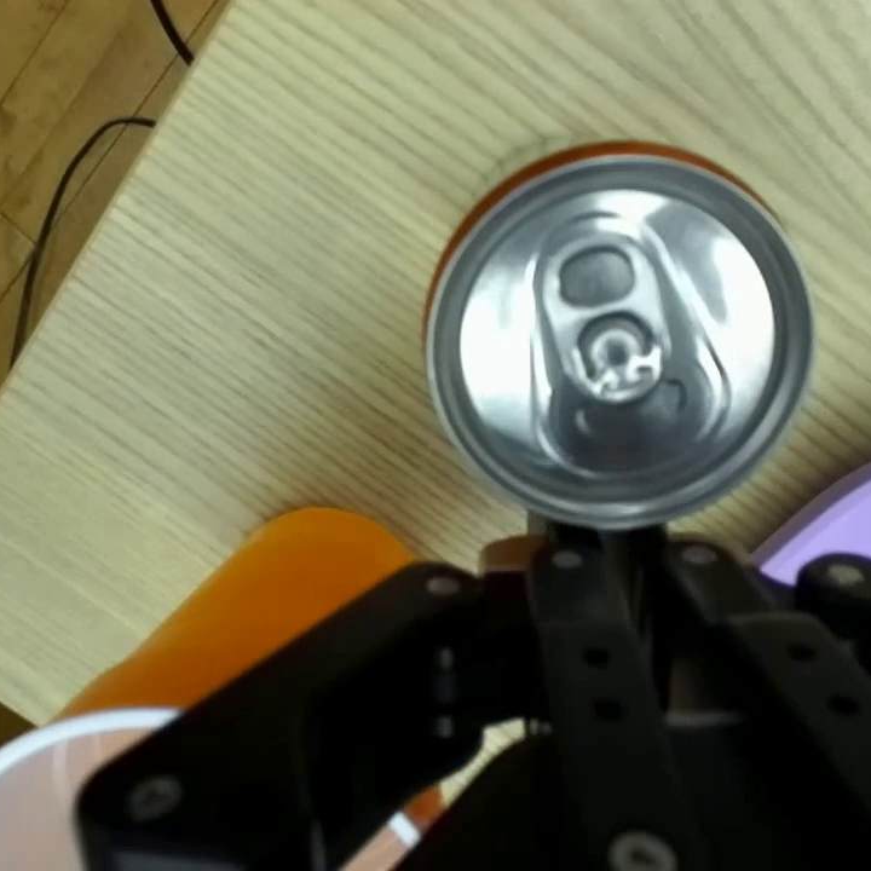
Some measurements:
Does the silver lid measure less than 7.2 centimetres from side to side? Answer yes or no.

Yes.

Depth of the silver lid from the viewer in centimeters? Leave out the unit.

12.9

